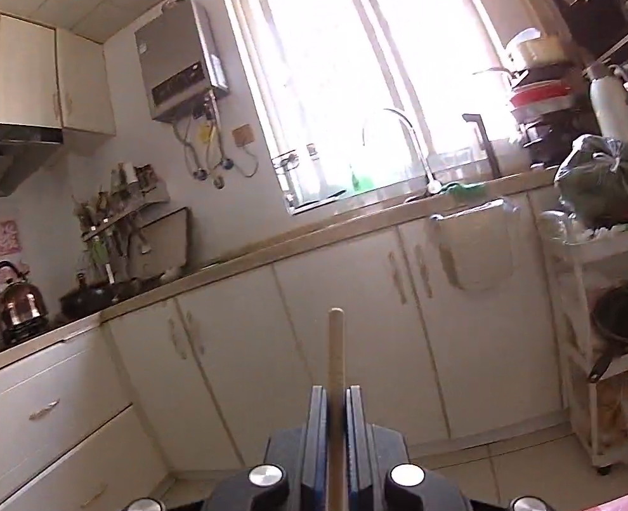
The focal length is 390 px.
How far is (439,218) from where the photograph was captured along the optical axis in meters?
0.872

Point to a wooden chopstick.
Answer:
(335, 419)

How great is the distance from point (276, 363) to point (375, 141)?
0.996 meters

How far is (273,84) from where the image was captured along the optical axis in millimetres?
1700

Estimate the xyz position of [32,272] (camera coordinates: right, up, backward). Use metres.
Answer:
(-1.393, -0.035, -1.565)

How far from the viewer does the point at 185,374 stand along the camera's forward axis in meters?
1.261

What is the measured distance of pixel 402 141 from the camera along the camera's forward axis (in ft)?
5.149

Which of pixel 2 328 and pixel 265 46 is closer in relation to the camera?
pixel 2 328

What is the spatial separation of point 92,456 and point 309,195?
4.456ft

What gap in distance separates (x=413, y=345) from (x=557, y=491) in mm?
586

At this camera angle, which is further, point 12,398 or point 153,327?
point 153,327

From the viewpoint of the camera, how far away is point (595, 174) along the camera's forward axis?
649mm

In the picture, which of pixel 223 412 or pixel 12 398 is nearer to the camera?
pixel 12 398

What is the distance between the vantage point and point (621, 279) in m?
0.816

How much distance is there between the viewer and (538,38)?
108.7cm

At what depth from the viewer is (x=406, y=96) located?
5.103 ft

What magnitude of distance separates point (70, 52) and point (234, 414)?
6.427 ft

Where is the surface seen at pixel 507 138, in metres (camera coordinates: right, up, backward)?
(0.793, 0.513, -1.438)
